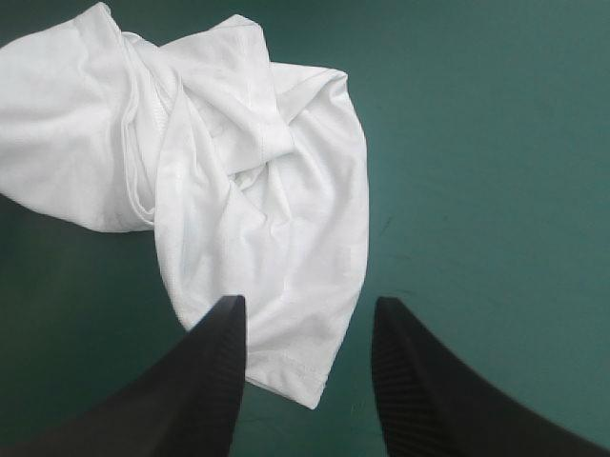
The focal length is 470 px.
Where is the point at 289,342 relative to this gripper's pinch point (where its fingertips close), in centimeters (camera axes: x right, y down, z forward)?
(-1.1, 5.4, 17.4)

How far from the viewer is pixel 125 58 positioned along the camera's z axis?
33.8 centimetres

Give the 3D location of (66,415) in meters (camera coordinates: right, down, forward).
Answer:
(-0.150, 0.133, 0.300)

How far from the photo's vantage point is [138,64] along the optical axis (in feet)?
1.10

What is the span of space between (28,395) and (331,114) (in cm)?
27.1

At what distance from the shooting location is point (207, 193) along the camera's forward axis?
322 millimetres

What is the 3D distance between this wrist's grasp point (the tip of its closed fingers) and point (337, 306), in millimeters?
177

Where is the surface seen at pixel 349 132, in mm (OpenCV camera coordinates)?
(31, -51, 327)

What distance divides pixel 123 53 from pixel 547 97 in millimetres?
296

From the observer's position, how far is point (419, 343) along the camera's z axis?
94mm

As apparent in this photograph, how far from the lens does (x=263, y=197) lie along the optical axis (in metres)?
0.32

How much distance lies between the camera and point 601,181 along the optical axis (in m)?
0.32

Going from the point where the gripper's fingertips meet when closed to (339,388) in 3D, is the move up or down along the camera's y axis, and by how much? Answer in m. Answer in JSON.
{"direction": "down", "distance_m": 0.083}

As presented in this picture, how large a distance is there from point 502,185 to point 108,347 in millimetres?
281

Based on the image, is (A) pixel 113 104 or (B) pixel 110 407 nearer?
(B) pixel 110 407

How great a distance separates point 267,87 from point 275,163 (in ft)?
0.19

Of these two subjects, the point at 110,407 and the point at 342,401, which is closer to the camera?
the point at 110,407

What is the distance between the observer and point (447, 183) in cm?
32.0

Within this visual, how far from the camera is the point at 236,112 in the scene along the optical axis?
0.33m

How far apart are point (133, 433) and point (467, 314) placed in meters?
0.27

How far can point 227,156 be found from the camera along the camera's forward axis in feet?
1.07

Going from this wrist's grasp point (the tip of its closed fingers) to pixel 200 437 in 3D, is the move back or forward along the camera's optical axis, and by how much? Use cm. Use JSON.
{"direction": "back", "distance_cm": 4.5}

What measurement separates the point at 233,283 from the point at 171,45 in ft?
0.59

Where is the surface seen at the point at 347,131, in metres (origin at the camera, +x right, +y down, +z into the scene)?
(0.030, -0.052, 0.328)

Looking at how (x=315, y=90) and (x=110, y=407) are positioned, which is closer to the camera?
(x=110, y=407)
